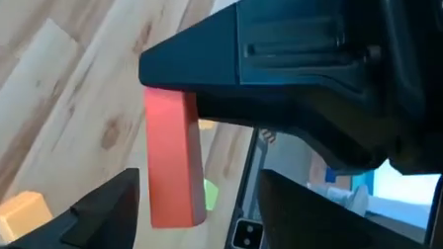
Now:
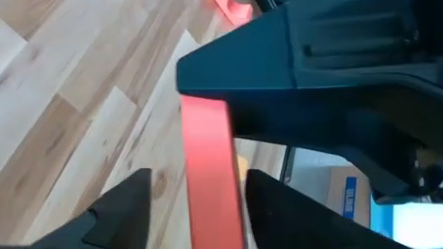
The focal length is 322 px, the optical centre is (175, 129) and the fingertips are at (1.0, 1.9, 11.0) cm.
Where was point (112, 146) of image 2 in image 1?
[48, 88]
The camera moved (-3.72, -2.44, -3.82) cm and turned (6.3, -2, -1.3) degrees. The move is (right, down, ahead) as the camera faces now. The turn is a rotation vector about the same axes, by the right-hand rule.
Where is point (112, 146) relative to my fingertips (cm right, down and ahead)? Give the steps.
Match in image 1: (48, 88)
Lens distortion: small
Without the rotation = (48, 88) rotated by (-6.3, 2, 1.3) degrees = (62, 121)
Disparity in x = 62 - 112 = -50 px
Pixels from centre = 62 - 175 = -113 px
Depth = (focal length · move right - pixels from centre · move ahead) / disparity = (322 · (-3.72) - (-113) · (-3.82)) / (-50) = (-1197.84 - 431.66) / (-50) = -1629.5 / (-50) = 32.6 cm
Right of the camera = (x - centre x) · depth / focal length = (112 - 175) · 32.6 / 322 = -6.4 cm
Down from the camera = (y - centre y) · depth / focal length = (146 - 129) · 32.6 / 322 = 1.7 cm
Offset = (right, down, depth) - fingertips = (-6.4, 1.7, 32.6) - (1.0, 1.9, 11.0) = (-7.4, -0.2, 21.6) cm
Between the fingers? no
